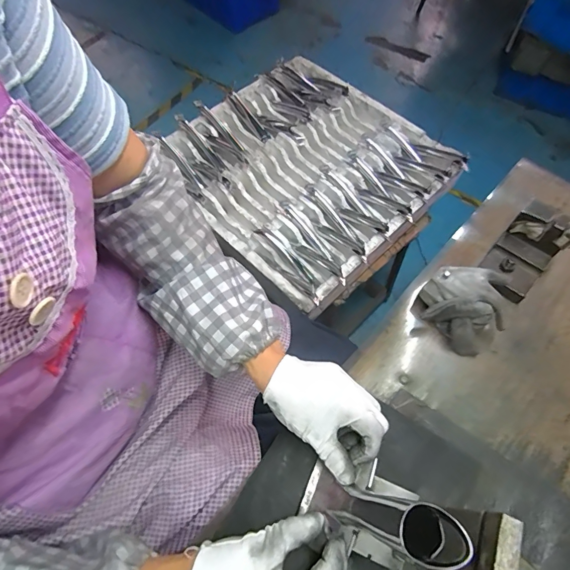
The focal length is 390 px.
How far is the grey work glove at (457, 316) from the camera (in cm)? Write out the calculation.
Endpoints: (417, 313), (502, 312)
Physical size ≈ 9.7 cm
Size in pixels = sqrt((502 - 417)^2 + (313 - 312)^2) = 85 px
Depth = focal length * physical size / size in pixels = 390 * 9.7 / 85 = 44.5 cm
